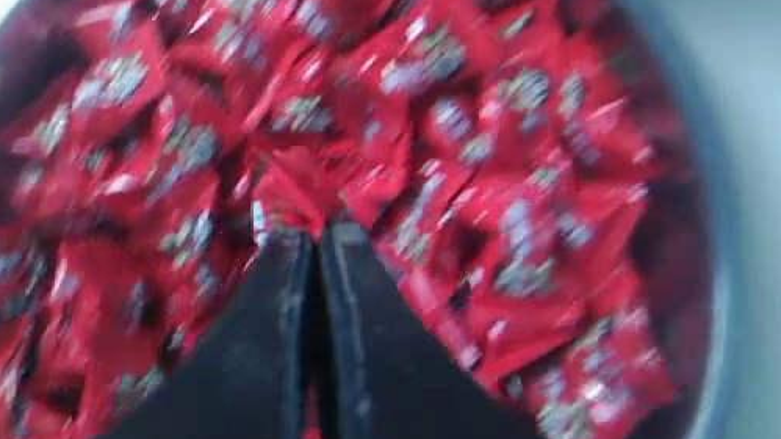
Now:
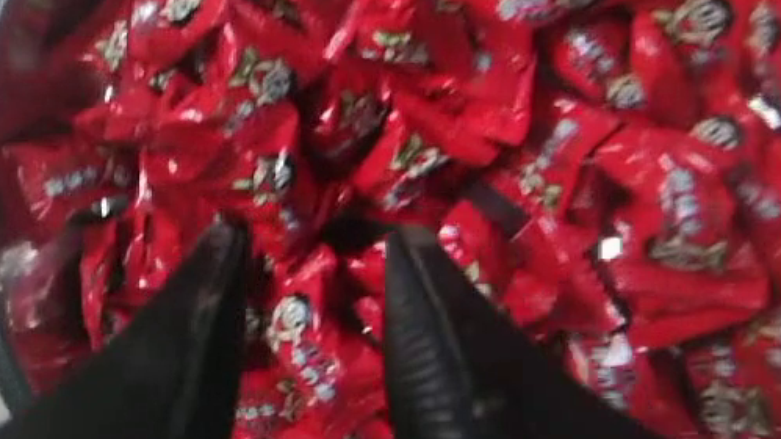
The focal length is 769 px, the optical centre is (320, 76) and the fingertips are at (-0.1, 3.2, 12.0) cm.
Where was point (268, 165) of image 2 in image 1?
[190, 226]
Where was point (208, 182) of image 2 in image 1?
[133, 249]
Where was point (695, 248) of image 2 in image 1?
[528, 268]
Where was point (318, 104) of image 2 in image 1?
[233, 175]
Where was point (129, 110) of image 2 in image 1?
[63, 186]
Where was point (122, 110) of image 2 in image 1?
[57, 186]
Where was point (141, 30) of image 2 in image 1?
[83, 109]
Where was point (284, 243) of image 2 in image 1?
[197, 308]
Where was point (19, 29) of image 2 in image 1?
out of view
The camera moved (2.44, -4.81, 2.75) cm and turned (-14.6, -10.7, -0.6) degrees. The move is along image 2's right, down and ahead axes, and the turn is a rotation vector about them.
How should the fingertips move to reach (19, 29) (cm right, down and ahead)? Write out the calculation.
In image 1: out of view, so can't triangulate
Depth ≈ 20.5 cm
Right of the camera = (x - centre x) * depth / focal length = (19 - 320) * 20.5 / 769 = -8.0 cm
Down from the camera = (y - centre y) * depth / focal length = (29 - 76) * 20.5 / 769 = -1.3 cm
Offset = (right, down, depth) - fingertips = (-8.0, -1.3, 20.5) - (-0.1, 3.2, 12.0) = (-7.9, -4.5, 8.5) cm
Between the fingers? no
